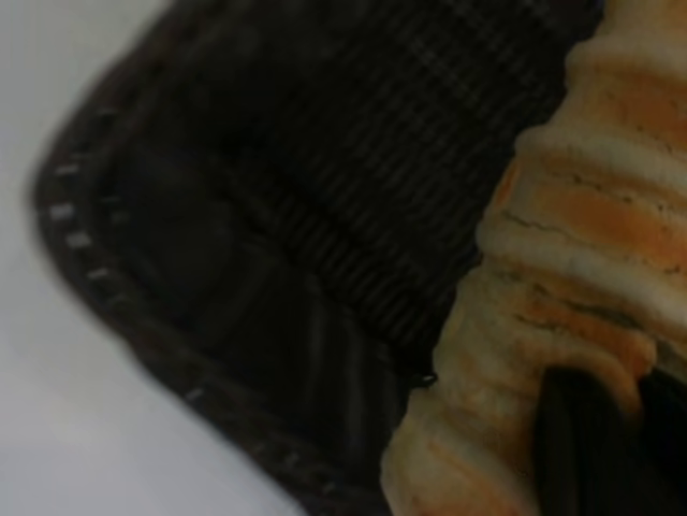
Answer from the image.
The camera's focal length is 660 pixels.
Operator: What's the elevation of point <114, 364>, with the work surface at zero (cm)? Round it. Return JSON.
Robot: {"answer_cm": 0}
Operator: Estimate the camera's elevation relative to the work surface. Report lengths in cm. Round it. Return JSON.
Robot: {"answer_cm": 28}
